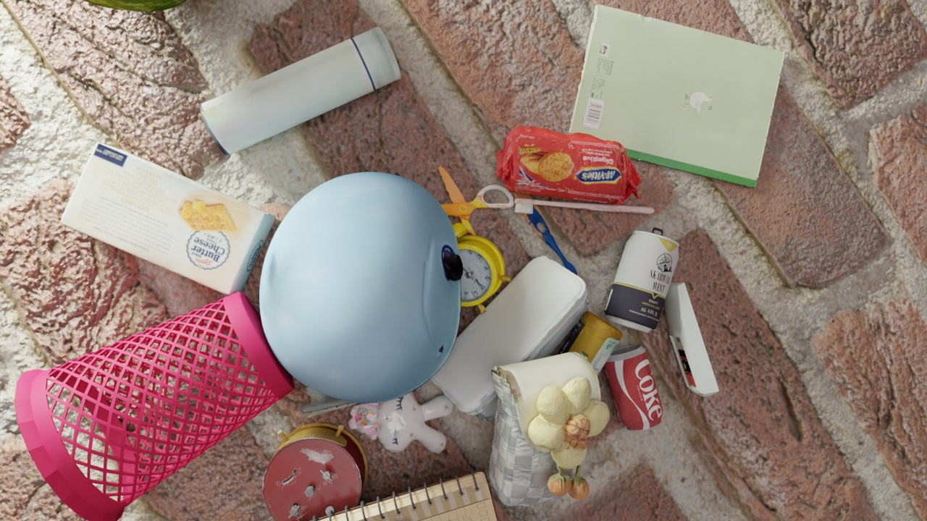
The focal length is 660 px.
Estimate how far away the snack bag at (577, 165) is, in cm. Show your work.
Endpoints: (497, 156), (639, 176)
Actual size ≈ 17.4 cm
Apparent size = √((639 − 497)² + (176 − 156)²) = 143 px
Distance from the camera = focal length × actual size / apparent size = 660 × 17.4 / 143 = 80.3 cm
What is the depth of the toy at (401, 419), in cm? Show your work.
Endpoints: (350, 409), (452, 412)
Actual size ≈ 12.2 cm
Apparent size = √((452 − 350)² + (412 − 409)²) = 102 px
Distance from the camera = focal length × actual size / apparent size = 660 × 12.2 / 102 = 78.9 cm
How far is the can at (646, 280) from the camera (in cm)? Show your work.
Endpoints: (658, 228), (627, 327)
Actual size ≈ 12.7 cm
Apparent size = √((658 − 627)² + (327 − 228)²) = 104 px
Distance from the camera = focal length × actual size / apparent size = 660 × 12.7 / 104 = 80.6 cm
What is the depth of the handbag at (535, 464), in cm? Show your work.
Endpoints: (540, 357), (540, 503)
Actual size ≈ 15.7 cm
Apparent size = 503 − 357 = 146 px
Distance from the camera = focal length × actual size / apparent size = 660 × 15.7 / 146 = 71.0 cm
